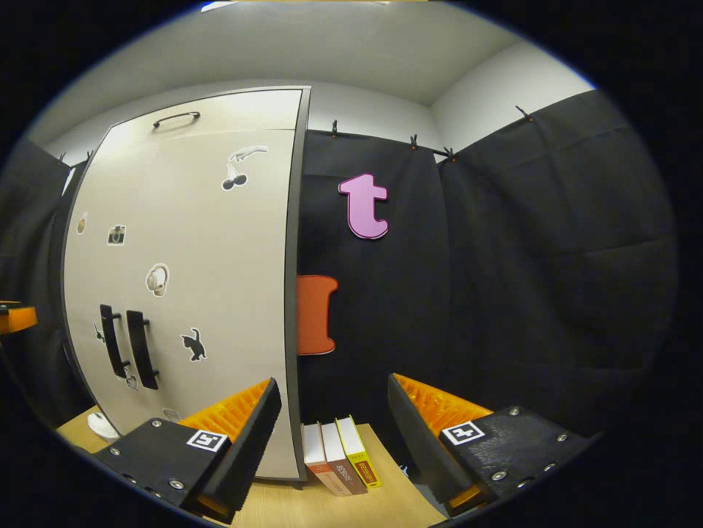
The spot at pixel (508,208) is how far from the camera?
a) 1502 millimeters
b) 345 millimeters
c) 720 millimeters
c) 720 millimeters
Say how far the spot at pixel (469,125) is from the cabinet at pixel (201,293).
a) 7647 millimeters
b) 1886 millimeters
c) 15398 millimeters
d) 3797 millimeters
b) 1886 millimeters
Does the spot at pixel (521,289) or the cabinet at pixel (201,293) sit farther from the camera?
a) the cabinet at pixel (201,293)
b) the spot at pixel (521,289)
b) the spot at pixel (521,289)
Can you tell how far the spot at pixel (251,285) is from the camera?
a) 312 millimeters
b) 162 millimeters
a) 312 millimeters
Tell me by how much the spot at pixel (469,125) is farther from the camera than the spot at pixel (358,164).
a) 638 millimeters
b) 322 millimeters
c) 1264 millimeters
b) 322 millimeters
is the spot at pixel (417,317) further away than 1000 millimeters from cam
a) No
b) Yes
a) No
